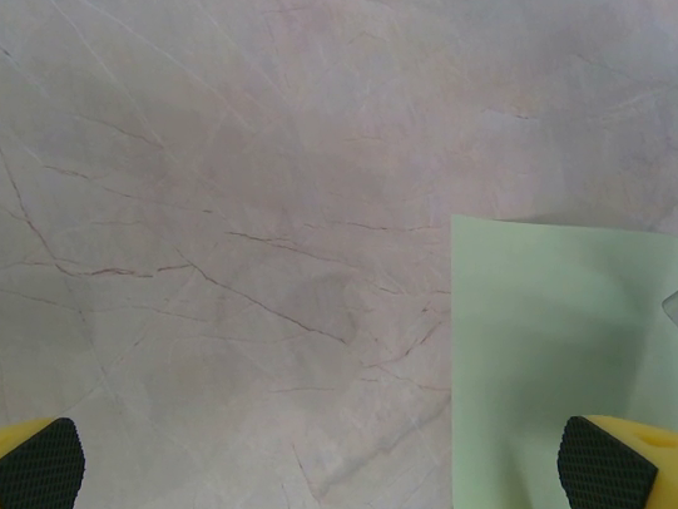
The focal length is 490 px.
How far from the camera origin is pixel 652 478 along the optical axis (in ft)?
0.23

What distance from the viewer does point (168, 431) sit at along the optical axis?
0.14 metres

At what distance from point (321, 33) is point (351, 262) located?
85mm

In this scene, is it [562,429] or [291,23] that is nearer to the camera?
[291,23]

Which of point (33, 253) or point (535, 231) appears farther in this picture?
point (535, 231)

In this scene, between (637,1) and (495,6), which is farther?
(637,1)

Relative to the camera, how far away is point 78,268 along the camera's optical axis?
13.0 centimetres

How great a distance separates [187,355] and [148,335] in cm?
1.3

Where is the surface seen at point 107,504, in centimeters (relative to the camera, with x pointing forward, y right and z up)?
(12.7, -6.2, -6.7)

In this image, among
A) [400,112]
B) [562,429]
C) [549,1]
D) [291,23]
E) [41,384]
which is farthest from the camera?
[549,1]

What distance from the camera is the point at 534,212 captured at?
9.19 inches

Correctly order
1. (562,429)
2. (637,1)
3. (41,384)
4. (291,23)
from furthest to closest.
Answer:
(637,1), (562,429), (291,23), (41,384)

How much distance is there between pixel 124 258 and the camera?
13.6 cm

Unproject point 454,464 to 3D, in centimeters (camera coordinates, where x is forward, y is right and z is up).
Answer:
(19.2, 4.5, -8.1)

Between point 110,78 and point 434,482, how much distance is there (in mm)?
177

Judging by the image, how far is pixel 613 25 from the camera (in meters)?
0.29

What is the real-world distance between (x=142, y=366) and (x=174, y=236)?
3.9 cm

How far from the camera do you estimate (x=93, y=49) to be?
13.7 centimetres

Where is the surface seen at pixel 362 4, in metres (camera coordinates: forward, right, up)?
(0.192, 0.009, 0.098)

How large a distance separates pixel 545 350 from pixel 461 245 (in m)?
0.07

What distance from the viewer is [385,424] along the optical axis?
6.96 inches

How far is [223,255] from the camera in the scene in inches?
5.98

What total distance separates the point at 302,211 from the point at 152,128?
5.5cm
